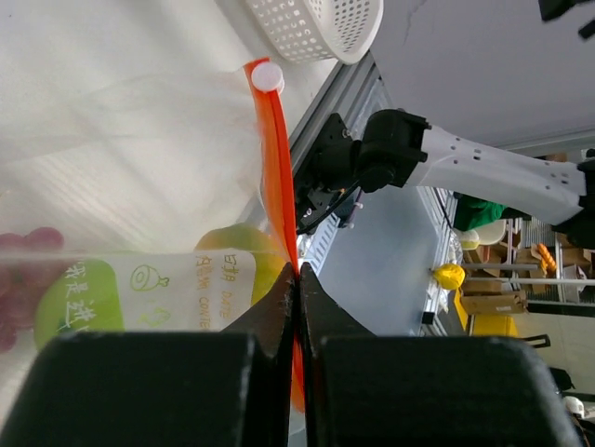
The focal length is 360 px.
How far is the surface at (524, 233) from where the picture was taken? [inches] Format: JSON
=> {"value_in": 159.8}
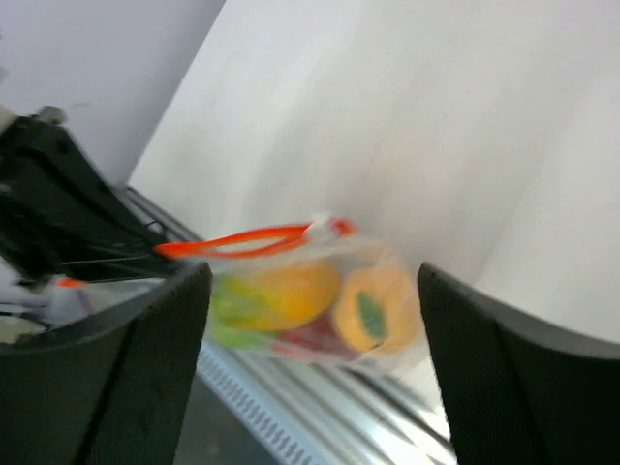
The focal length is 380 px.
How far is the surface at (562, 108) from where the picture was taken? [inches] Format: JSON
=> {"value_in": 14.4}
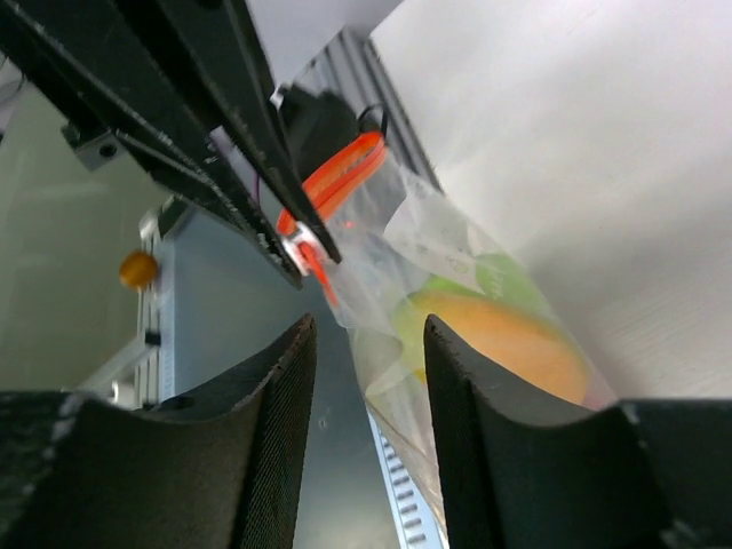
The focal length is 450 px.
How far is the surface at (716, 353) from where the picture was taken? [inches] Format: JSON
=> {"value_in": 10.6}
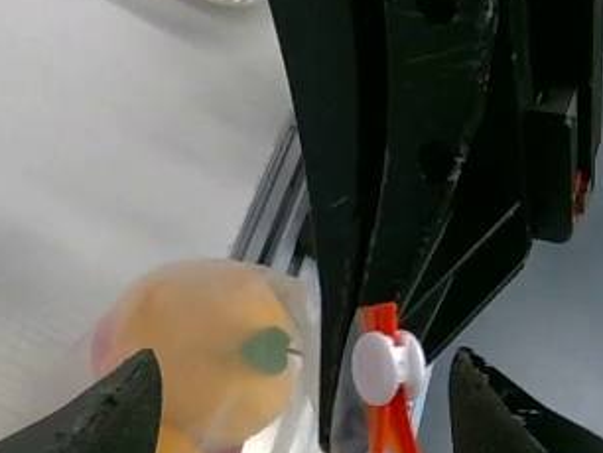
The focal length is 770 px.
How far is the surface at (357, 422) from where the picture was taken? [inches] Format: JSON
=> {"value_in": 7.2}
